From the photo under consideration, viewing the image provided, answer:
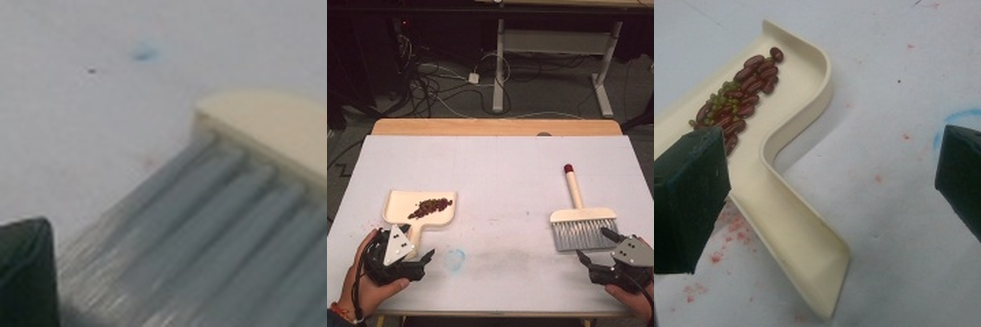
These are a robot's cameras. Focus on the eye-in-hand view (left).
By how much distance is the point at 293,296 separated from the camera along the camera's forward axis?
0.15 m

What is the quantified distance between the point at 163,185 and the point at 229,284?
3.4 cm

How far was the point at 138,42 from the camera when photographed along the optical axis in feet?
0.84

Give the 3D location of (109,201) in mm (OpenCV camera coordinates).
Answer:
(-14, 11, 192)

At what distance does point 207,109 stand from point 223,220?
37 millimetres

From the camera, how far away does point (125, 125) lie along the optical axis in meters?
0.22

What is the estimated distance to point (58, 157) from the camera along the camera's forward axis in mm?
204

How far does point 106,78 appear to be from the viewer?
23.8 centimetres

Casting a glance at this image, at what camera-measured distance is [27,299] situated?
0.09 meters

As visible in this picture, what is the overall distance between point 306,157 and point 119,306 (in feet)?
0.21

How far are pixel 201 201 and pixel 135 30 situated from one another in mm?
110

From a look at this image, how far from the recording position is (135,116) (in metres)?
0.22

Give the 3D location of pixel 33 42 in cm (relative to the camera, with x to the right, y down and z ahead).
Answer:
(-4.4, -4.1, 24.9)

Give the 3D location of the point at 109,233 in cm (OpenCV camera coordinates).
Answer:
(-1.2, 1.7, 16.4)

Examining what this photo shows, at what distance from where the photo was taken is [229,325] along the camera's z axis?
0.15 m

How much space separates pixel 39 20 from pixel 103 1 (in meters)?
0.03

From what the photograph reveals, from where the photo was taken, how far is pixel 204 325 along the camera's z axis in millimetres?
146
